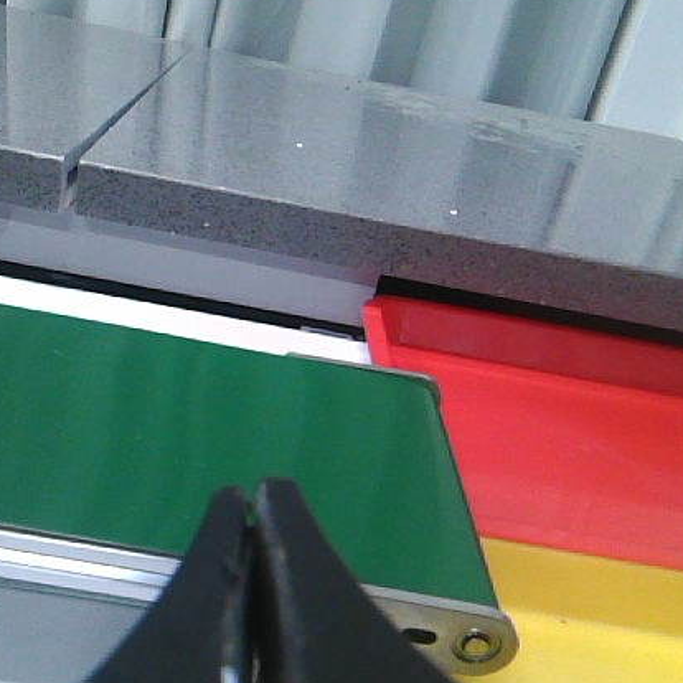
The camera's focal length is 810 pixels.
- How far are the gripper fingertips from the yellow tray near 635,650? Round it.
- About 30 cm.
- how far forward must the claw go to be level with the red tray near 606,444
Round it.
- About 34 cm.
- How far left or right of the fingertips is the red tray near 606,444? Round it.
- Right: 22 cm.
